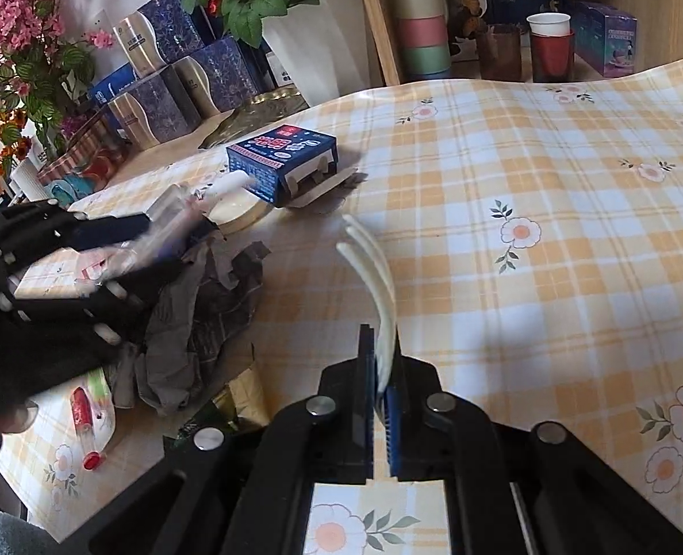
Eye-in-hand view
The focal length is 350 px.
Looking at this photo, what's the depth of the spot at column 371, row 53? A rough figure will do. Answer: around 0.44 meters
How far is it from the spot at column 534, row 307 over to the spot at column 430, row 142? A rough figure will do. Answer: around 0.22 meters
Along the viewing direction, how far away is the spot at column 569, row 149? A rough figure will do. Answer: around 0.27 meters
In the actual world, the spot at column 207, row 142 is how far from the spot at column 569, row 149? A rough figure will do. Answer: around 0.59 meters
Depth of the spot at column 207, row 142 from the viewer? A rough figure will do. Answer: around 0.60 meters
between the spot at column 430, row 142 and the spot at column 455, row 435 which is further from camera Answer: the spot at column 430, row 142
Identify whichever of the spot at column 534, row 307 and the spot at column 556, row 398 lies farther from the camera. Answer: the spot at column 534, row 307
